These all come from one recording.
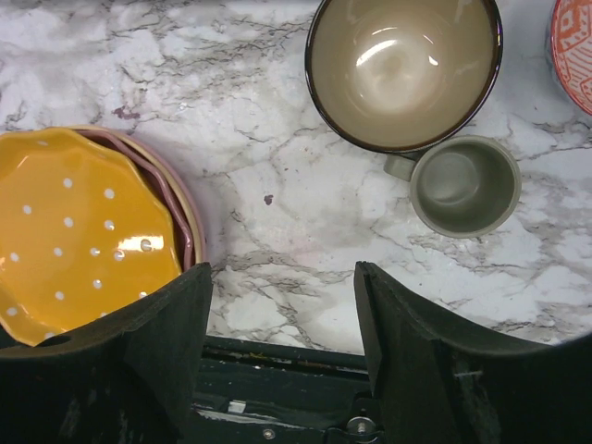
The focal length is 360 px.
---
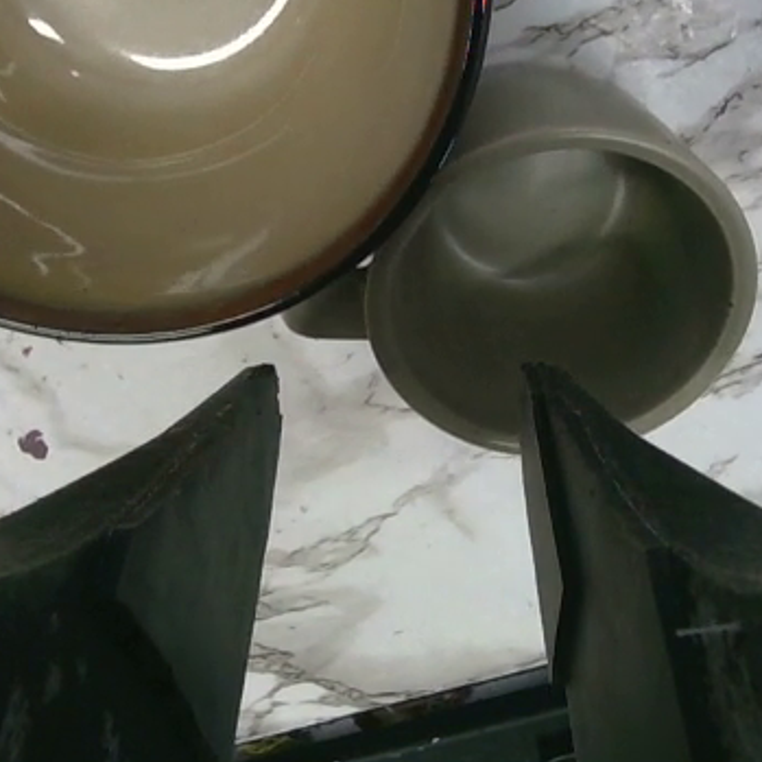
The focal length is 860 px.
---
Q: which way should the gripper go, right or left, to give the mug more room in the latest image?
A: left
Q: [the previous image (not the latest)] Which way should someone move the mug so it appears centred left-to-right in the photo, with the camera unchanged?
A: left
